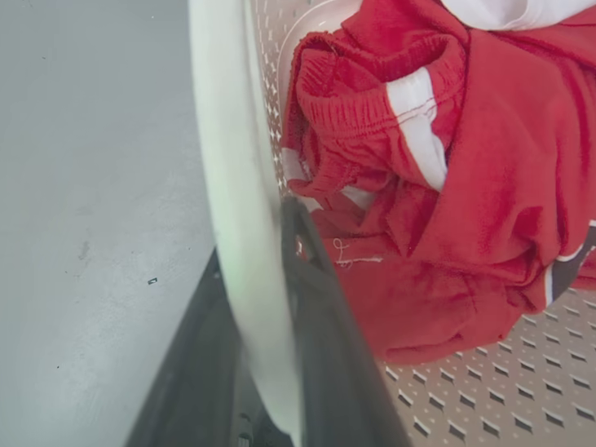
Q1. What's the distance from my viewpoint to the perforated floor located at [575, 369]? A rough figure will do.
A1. ~19 cm.

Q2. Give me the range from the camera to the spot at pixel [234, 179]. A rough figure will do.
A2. ~7 cm.

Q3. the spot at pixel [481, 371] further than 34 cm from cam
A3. No.

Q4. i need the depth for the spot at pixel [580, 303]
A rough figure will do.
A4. ~23 cm.

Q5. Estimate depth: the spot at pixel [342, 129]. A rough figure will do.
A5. ~17 cm.

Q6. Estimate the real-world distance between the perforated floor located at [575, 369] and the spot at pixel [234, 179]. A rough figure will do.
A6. ~20 cm.

